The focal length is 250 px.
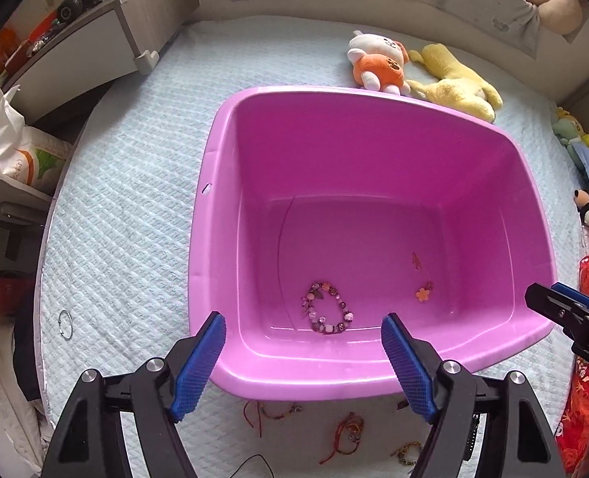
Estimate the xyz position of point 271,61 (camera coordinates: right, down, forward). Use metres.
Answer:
(-0.059, -0.416, 0.478)

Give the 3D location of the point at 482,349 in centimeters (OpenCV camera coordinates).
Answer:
(15.4, 8.9, 14.7)

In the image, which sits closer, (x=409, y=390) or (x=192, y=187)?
(x=409, y=390)

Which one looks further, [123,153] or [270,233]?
[123,153]

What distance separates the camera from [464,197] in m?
0.321

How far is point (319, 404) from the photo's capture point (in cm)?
28.8

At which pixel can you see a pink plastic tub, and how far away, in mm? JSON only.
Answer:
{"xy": [239, 141], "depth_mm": 221}

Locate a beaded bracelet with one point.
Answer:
(327,308)

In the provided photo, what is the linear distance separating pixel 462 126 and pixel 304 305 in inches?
11.97

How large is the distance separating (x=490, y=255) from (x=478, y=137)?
16.1 cm

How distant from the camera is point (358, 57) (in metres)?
0.394

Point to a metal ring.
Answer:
(65, 324)

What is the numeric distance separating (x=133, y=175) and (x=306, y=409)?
1.562 ft

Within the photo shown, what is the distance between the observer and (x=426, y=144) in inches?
10.11

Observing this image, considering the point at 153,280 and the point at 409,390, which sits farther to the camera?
the point at 153,280

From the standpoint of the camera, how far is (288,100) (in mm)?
209

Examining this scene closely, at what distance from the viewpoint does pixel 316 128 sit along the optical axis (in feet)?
0.802

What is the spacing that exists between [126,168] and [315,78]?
425 millimetres

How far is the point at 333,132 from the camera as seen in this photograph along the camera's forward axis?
250 mm

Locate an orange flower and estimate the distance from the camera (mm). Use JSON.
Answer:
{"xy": [422, 295], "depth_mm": 333}

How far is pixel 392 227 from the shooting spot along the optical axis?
365 millimetres
